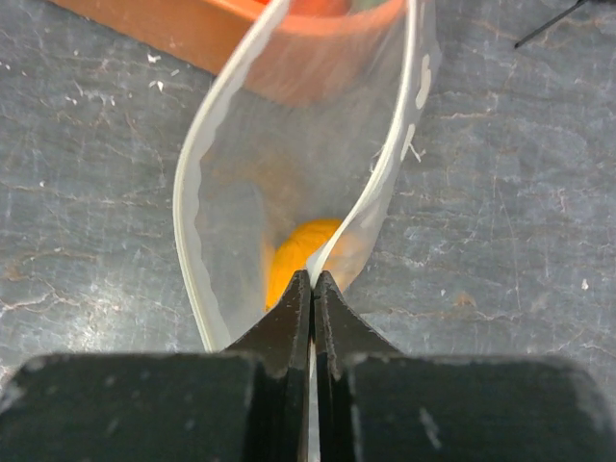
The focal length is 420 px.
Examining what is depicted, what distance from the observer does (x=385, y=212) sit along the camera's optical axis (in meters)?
0.361

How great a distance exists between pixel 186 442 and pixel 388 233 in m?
0.355

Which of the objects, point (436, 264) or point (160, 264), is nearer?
point (160, 264)

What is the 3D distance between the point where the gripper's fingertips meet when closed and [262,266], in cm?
21.5

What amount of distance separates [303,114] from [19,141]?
239 mm

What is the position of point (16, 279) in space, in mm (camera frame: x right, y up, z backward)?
(-238, -40, -343)

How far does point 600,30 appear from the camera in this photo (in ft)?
1.348

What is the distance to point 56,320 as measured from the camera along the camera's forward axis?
0.344m

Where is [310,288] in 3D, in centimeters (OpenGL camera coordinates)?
(0.1, -1.7, -12.7)

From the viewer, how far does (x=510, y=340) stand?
1.248 feet

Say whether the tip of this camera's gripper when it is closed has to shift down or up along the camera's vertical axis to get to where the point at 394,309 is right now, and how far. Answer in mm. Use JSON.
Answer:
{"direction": "down", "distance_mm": 53}

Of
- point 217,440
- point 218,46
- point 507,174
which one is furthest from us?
point 507,174

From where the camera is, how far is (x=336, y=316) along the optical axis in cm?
10.0

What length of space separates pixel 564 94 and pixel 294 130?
0.272 m

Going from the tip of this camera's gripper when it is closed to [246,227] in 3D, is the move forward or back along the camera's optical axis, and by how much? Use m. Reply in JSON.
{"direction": "forward", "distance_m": 0.213}

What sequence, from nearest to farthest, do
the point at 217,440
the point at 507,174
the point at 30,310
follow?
the point at 217,440
the point at 30,310
the point at 507,174

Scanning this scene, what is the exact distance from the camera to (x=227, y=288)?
1.158 ft

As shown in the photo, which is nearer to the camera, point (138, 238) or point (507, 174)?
point (138, 238)

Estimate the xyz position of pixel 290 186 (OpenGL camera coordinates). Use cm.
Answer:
(-1.5, 3.9, -36.9)

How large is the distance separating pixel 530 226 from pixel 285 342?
1.232ft

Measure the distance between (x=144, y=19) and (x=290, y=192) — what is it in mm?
168

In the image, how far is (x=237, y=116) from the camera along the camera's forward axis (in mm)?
364

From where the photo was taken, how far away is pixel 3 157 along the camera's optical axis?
0.349m

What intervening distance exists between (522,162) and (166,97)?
0.334 metres

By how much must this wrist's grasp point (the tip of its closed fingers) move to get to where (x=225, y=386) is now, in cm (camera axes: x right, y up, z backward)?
(-0.8, 0.5, 11.7)

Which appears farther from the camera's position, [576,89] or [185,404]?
[576,89]

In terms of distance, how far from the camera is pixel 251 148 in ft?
1.207
